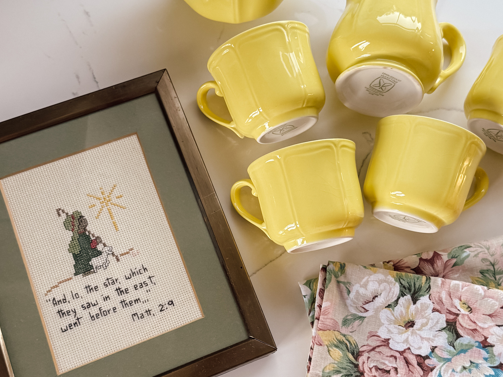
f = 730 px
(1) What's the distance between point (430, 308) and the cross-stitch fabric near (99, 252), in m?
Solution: 0.269
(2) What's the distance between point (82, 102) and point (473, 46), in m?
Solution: 0.344
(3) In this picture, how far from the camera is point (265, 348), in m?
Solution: 0.583
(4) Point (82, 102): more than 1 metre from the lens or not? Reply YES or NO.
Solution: NO.
